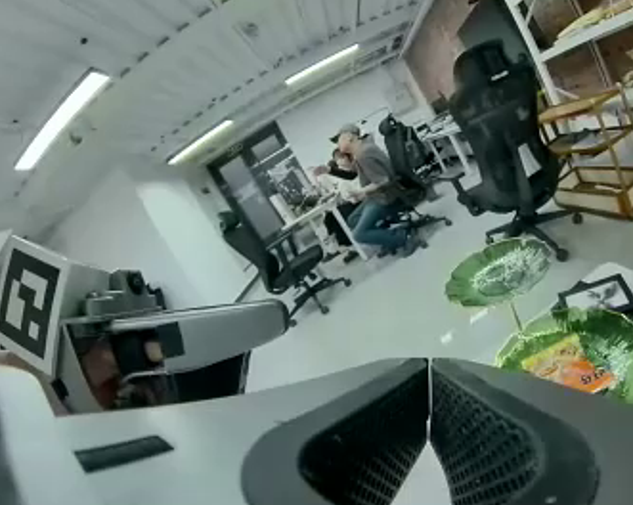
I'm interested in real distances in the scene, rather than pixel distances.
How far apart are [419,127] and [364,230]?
11.468 feet

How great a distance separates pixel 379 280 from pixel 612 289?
2.086 m

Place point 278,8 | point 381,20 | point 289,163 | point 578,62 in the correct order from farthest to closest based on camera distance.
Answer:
point 289,163 → point 381,20 → point 278,8 → point 578,62

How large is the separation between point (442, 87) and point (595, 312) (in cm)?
513.2

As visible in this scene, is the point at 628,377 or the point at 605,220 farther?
the point at 605,220

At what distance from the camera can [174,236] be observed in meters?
4.632

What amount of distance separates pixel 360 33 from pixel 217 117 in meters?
2.590

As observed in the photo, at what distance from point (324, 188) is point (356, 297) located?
1.287 meters

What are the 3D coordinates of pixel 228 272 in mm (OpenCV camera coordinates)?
(-1552, 358, 5425)

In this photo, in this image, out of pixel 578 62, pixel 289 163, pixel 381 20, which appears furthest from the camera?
pixel 289 163

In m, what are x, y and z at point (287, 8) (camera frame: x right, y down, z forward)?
(-0.541, -2.662, 2.761)

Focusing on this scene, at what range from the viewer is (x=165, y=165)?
5.184 m

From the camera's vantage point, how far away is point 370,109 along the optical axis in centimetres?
492.0

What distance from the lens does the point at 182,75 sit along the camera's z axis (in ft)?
10.486

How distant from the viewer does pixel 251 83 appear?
428.4cm

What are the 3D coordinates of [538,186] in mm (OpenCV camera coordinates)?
(1027, -306, 1067)

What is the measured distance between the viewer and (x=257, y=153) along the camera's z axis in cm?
552.1

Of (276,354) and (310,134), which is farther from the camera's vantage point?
(310,134)

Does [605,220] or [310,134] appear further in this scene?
[310,134]

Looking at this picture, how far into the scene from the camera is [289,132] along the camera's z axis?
5.252 meters

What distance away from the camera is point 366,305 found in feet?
7.262

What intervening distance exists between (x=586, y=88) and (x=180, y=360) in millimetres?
2816

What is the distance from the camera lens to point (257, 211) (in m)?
5.823
